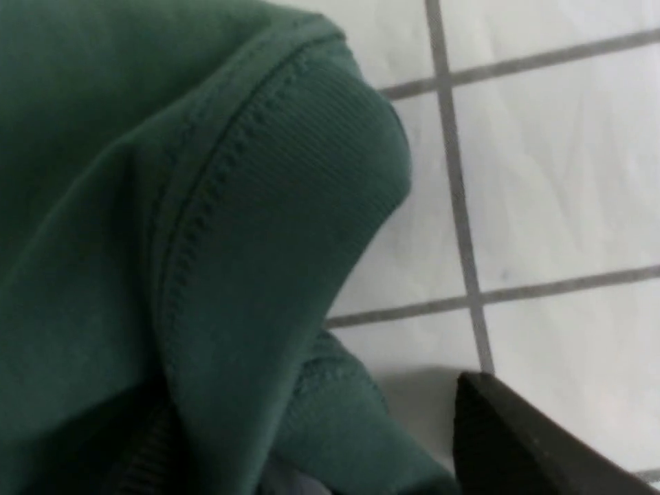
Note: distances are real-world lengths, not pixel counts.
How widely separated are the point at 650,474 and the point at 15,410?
119 mm

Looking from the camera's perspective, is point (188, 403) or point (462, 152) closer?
point (188, 403)

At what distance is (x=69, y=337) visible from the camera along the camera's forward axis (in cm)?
9.7

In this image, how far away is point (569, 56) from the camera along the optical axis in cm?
10.9

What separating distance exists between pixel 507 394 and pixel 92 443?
6.6 centimetres

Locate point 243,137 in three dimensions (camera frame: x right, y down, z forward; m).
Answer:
(-0.011, -0.014, 0.079)

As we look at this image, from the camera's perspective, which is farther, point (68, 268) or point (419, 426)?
point (419, 426)

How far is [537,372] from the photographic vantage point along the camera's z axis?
0.12m

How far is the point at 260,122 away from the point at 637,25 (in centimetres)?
7.0

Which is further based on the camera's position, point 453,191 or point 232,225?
point 453,191

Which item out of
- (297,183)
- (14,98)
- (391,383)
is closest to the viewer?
(297,183)

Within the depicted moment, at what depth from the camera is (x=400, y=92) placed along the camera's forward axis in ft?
0.38

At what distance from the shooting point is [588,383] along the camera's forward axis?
4.88 inches

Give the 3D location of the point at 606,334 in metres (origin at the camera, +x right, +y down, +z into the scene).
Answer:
(0.053, 0.017, 0.122)

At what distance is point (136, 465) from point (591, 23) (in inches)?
3.96

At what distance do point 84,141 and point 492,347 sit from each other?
0.08 m

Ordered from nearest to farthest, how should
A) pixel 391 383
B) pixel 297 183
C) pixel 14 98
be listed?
1. pixel 297 183
2. pixel 14 98
3. pixel 391 383

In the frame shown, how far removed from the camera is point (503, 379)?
0.12 metres

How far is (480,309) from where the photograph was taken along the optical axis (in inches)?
4.81

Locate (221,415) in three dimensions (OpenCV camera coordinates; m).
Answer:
(-0.016, 0.024, 0.089)

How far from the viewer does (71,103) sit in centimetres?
10.3

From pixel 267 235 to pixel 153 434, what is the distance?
0.04 m

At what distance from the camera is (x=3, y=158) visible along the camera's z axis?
10.5cm
